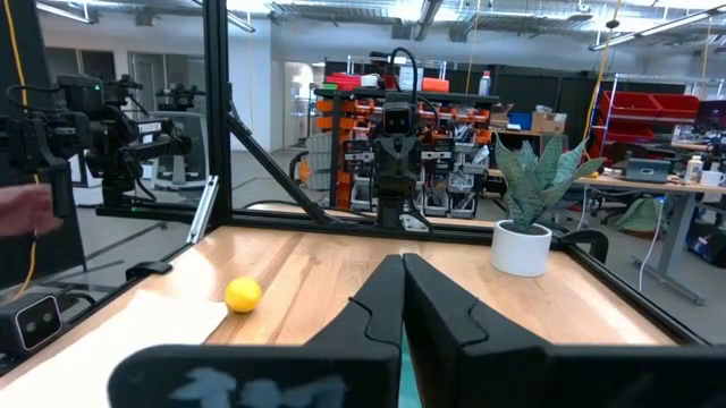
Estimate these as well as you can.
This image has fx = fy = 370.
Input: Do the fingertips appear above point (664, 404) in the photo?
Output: Yes.
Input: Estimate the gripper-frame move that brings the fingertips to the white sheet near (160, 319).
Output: It's 0.244 m to the left, 0.213 m down and 0.248 m forward.
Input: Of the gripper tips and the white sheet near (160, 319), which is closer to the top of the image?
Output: The gripper tips are closer to the top edge than the white sheet near (160, 319).
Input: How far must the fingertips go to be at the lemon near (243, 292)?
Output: I'd put it at 0.383 m.
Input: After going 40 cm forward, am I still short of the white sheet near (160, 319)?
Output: No.
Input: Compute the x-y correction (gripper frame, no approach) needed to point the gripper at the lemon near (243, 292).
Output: To line the gripper up with the lemon near (243, 292) in its own frame, it should move 0.159 m to the left and 0.202 m down.
